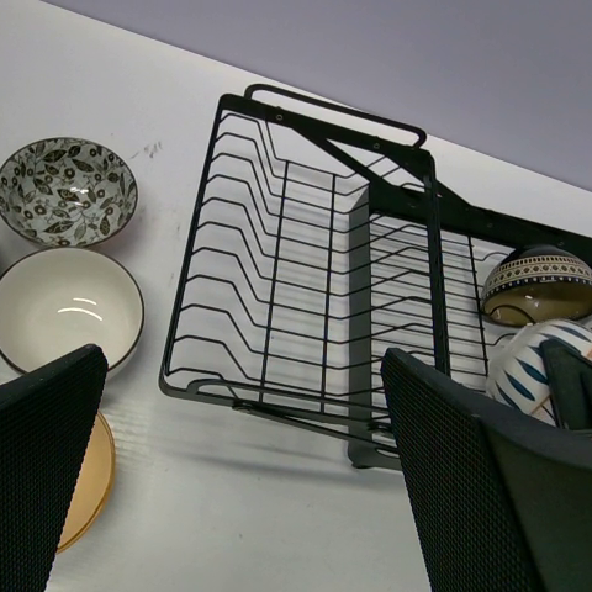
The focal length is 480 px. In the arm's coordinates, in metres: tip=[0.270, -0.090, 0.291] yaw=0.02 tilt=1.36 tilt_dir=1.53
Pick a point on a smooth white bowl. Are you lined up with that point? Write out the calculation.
Smooth white bowl: at (63, 299)
Where the gripper would land if lowered straight down: (157, 472)
Gap right in the picture ≈ -0.096 m
Gap up in the picture ≈ 0.133 m
Picture right, in the arm's axes = (cos(yaw), sin(yaw)) = (cos(0.02), sin(0.02)) = (1.000, 0.020)
Picture up, in the arm's axes = (-sin(yaw), cos(yaw)) = (-0.020, 1.000)
Move = gap right × picture right + gap up × picture up = -0.096 × (1.000, 0.020) + 0.133 × (-0.020, 1.000) = (-0.099, 0.131) m
New position = tip + move = (0.270, -0.090) + (-0.099, 0.131) = (0.171, 0.041) m
Distance to move = √((-0.099)² + 0.131²) = 0.164 m
Lined up (within 0.02 m)? 0.164 ≥ 0.02, so no
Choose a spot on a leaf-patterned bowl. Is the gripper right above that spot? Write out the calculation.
Leaf-patterned bowl: at (63, 191)
Where the gripper would land if lowered straight down: (157, 472)
Gap right in the picture ≈ -0.120 m
Gap up in the picture ≈ 0.249 m
Picture right, in the arm's axes = (cos(yaw), sin(yaw)) = (cos(0.02), sin(0.02)) = (1.000, 0.020)
Picture up, in the arm's axes = (-sin(yaw), cos(yaw)) = (-0.020, 1.000)
Move = gap right × picture right + gap up × picture up = -0.120 × (1.000, 0.020) + 0.249 × (-0.020, 1.000) = (-0.125, 0.247) m
New position = tip + move = (0.270, -0.090) + (-0.125, 0.247) = (0.145, 0.157) m
Distance to move = √((-0.125)² + 0.247²) = 0.277 m
Lined up (within 0.02 m)? 0.277 ≥ 0.02, so no
